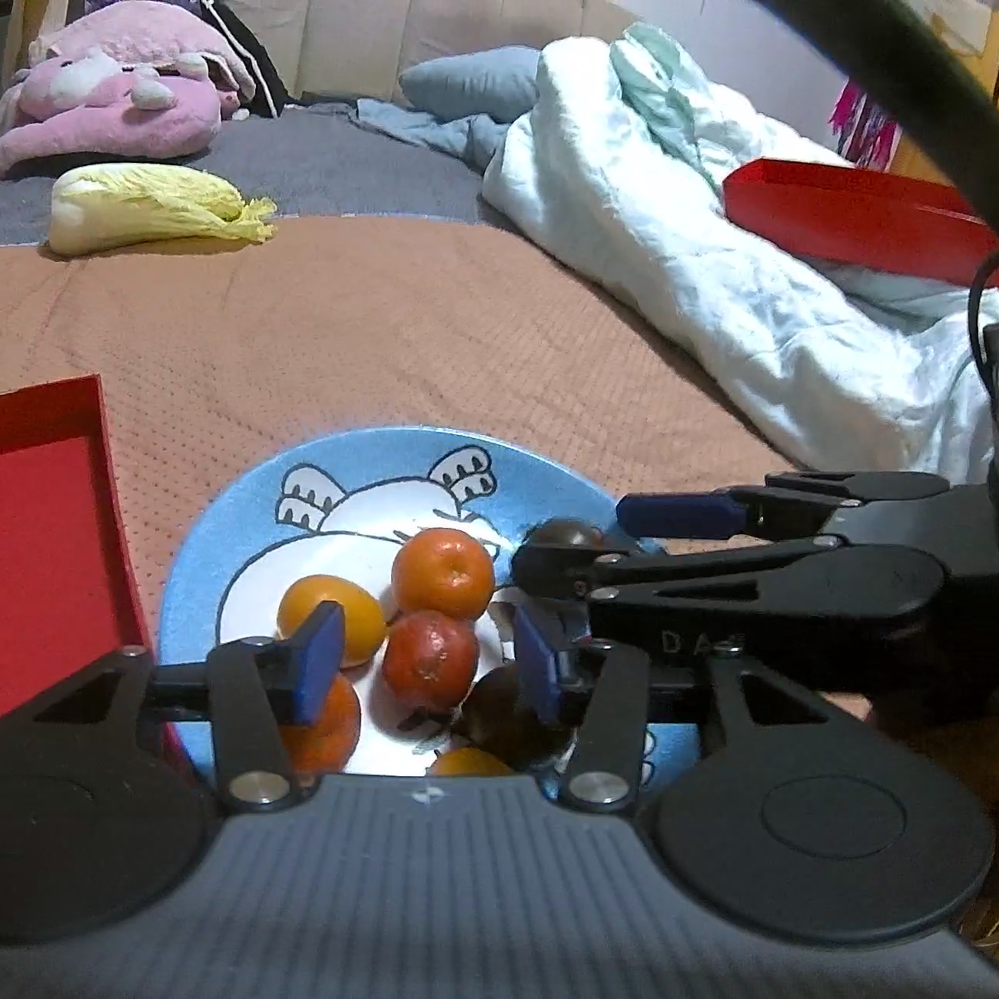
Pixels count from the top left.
The distance from the camera to the white duvet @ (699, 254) is 41.5 centimetres.
To fit around the reddish fruit, the fingers should spread 3.0 centimetres.
Between the reddish fruit and the blue cartoon plate, the lens is nearest to the reddish fruit.
